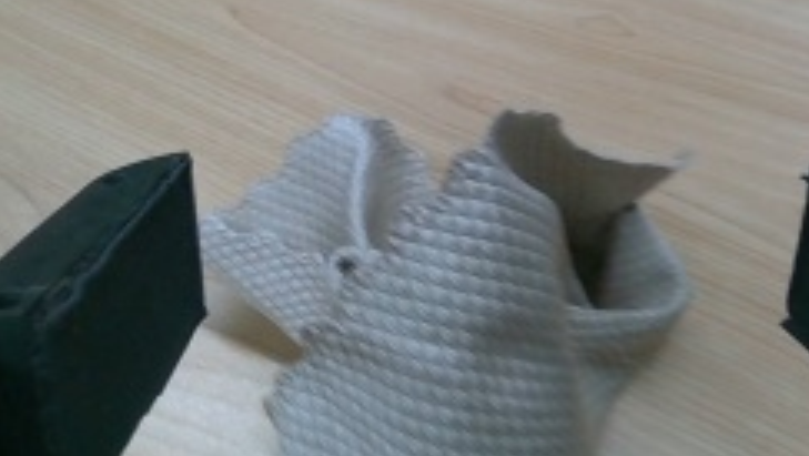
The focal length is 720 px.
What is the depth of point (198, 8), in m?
0.270
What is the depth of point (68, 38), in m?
0.260
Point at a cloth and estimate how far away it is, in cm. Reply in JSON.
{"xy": [474, 301], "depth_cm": 11.7}
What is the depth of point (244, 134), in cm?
23.0
